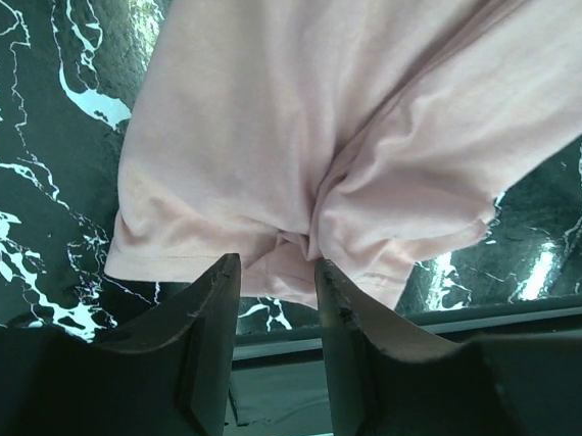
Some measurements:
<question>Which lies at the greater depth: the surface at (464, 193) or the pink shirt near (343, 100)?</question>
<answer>surface at (464, 193)</answer>
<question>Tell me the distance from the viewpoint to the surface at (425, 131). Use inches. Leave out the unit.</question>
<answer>7.4</answer>
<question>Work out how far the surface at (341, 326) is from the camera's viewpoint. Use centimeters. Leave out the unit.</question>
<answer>9.5</answer>
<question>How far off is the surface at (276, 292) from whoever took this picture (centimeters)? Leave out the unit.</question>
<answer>21.4</answer>
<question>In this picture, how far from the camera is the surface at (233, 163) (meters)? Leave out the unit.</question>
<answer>0.190</answer>
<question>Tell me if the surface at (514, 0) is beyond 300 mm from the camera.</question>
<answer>no</answer>
